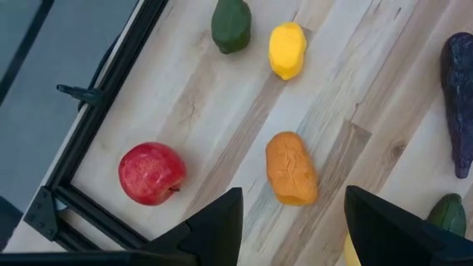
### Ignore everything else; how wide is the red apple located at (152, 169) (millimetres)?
I'd put it at 78 mm.

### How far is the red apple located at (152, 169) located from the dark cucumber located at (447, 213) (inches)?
13.9 in

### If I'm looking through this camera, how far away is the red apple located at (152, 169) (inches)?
It's roughly 12.9 in from the lens.

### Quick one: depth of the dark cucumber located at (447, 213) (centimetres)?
Around 30.8 cm.

